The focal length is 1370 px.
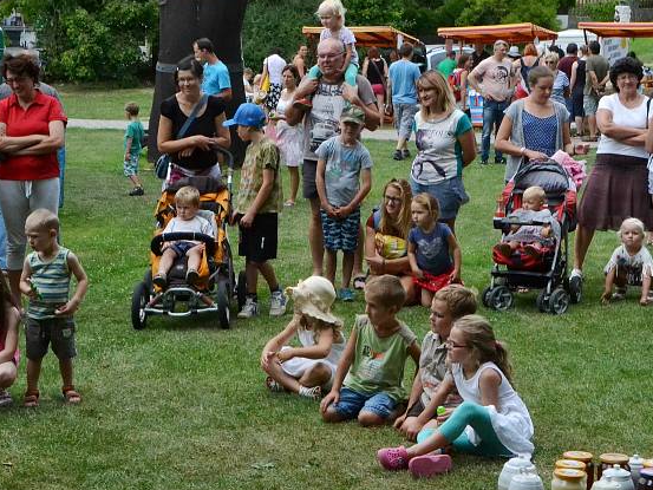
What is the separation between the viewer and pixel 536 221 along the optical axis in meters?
10.3

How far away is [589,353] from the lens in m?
8.97

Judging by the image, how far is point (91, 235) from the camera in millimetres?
14237

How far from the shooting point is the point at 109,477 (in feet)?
21.2

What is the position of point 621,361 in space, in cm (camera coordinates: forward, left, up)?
(874, -188, -75)

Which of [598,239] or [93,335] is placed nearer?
[93,335]

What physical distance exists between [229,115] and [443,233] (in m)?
9.04

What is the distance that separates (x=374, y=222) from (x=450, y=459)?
418 centimetres

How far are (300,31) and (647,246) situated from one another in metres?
29.8

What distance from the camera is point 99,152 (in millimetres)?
22886

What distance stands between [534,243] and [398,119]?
37.5ft

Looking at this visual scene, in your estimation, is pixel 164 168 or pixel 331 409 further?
pixel 164 168

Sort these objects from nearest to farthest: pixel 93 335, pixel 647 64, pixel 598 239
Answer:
pixel 93 335, pixel 598 239, pixel 647 64

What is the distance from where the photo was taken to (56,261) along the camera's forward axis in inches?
303

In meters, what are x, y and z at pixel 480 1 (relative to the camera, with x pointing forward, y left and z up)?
(49.45, -5.52, 8.75)

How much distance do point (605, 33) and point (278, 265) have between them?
1707 centimetres

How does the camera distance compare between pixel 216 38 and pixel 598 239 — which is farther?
pixel 216 38

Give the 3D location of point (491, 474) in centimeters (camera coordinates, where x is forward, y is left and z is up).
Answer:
(643, -78, -107)

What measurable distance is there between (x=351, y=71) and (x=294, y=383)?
386cm

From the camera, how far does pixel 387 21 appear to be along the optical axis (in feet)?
152

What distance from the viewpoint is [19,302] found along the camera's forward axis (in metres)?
9.86

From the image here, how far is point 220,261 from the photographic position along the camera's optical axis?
9.83 m

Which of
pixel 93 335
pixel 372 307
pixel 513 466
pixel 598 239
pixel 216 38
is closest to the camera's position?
pixel 513 466
